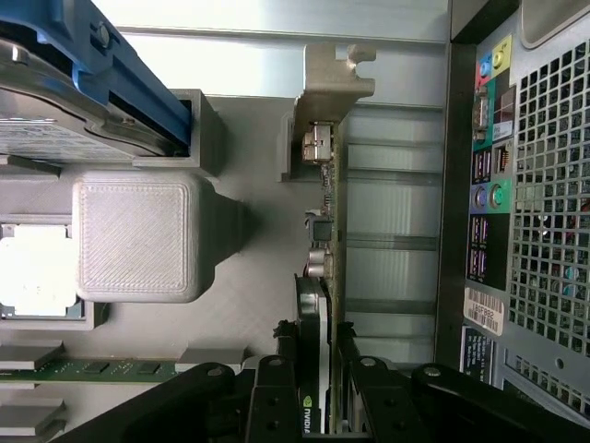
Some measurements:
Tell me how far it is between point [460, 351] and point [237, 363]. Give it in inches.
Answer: 5.0 inches.
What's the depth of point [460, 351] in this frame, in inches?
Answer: 8.2 inches.
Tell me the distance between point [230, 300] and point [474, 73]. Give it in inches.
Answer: 7.6 inches.
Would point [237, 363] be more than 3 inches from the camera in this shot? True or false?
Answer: True.
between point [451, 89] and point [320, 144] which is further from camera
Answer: Point [451, 89].
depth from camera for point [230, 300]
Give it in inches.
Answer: 8.7 inches.
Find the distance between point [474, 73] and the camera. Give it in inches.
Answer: 8.0 inches.
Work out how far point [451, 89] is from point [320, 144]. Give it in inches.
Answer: 4.3 inches.
